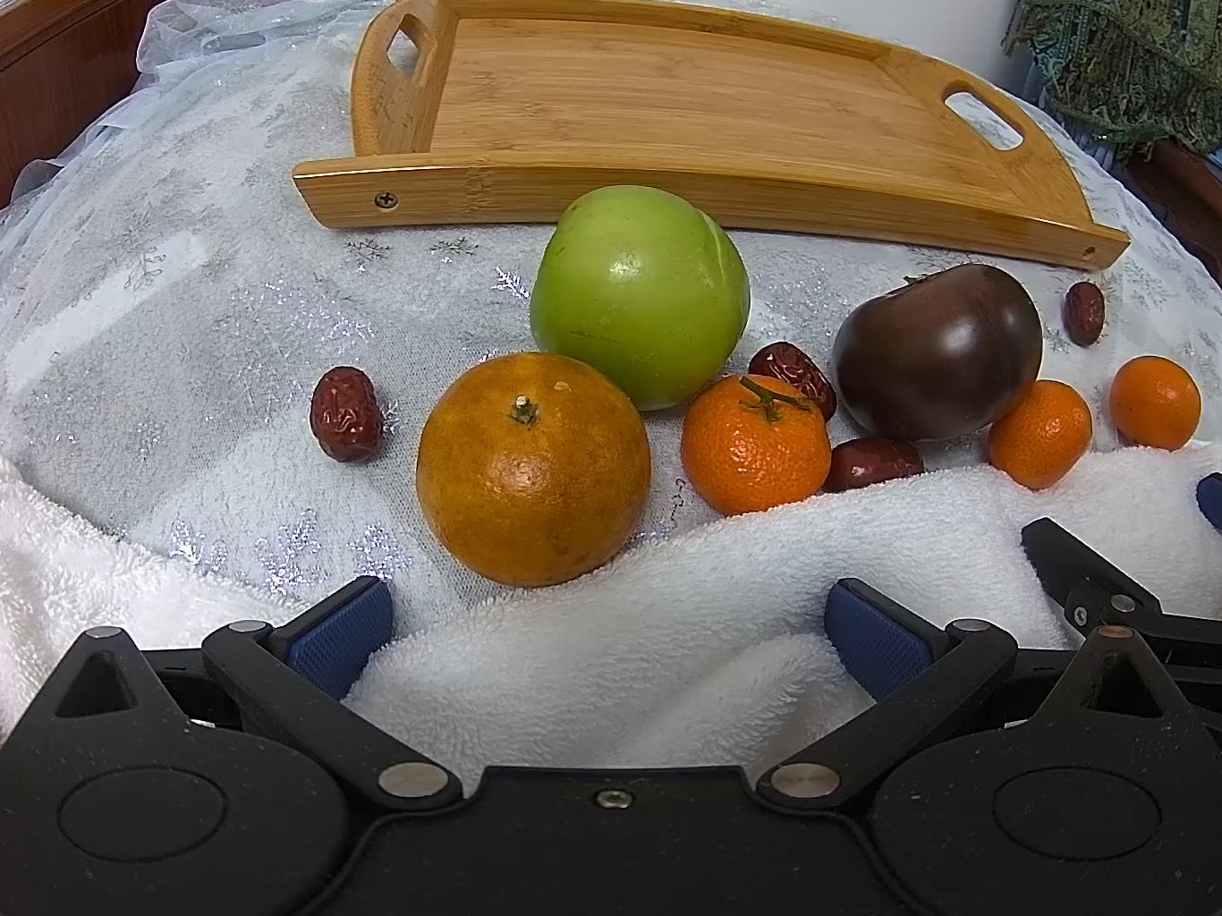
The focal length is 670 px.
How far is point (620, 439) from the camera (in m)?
0.143
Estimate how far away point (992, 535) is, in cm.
15.8
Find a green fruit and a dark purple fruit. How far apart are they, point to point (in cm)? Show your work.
Green fruit: pixel (638, 296), depth ≈ 15.9 cm
Dark purple fruit: pixel (938, 351), depth ≈ 16.3 cm
Gap in the image plane ≈ 8.2 cm
Depth gap = 16.3 - 15.9 = 0.4 cm
Distance = √(gap in the image plane² + depth gap²) = √(8.2² + 0.4²) = 8.2 cm
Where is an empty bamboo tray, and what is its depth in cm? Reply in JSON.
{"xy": [669, 89], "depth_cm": 31.8}
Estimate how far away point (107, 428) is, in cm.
16.7
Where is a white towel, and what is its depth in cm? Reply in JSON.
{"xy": [616, 657], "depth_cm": 13.3}
